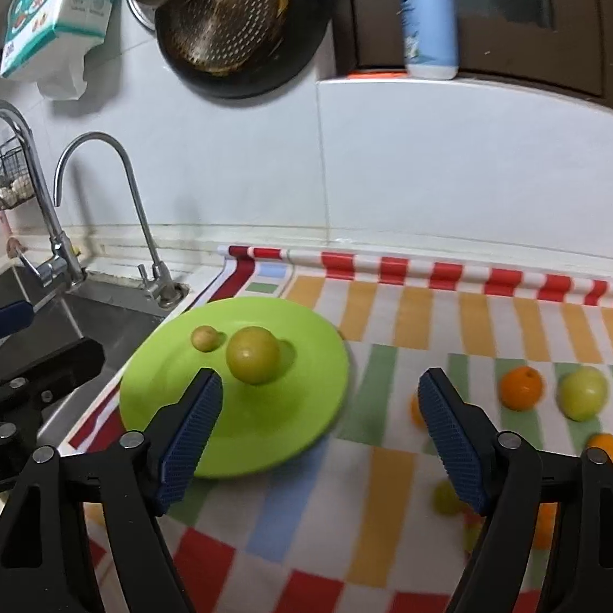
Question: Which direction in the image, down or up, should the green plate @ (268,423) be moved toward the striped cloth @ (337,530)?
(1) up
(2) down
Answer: (2)

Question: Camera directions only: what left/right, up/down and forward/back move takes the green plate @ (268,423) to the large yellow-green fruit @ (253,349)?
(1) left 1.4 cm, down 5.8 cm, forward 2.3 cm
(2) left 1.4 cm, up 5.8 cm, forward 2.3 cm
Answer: (2)

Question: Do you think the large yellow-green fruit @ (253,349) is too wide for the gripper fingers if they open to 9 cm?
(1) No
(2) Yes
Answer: (1)

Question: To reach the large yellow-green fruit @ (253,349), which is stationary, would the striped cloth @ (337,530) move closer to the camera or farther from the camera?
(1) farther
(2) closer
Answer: (1)

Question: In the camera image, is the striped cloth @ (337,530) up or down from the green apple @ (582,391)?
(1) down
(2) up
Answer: (1)

